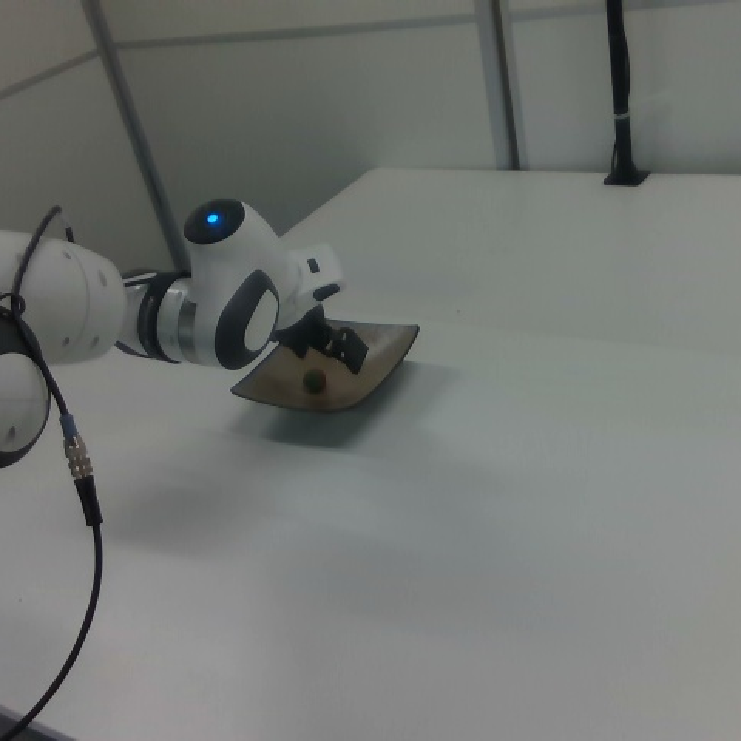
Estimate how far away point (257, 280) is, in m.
1.017
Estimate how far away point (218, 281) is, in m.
0.992
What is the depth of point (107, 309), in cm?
79.5
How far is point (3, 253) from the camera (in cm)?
71.5
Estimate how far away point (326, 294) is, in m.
1.128
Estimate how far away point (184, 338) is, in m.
1.001
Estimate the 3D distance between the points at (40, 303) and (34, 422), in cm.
12.2
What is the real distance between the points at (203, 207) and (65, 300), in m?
0.293
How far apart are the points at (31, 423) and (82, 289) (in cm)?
16.0
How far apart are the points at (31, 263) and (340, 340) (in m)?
0.500
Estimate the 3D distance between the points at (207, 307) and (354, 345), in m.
0.260
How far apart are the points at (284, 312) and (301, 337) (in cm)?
6.9
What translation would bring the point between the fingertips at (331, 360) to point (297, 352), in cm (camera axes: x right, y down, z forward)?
-4.7, -1.1, -0.5
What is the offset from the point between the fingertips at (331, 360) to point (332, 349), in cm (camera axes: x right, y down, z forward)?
1.0, -1.3, -7.2
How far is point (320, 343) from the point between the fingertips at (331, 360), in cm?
9.1
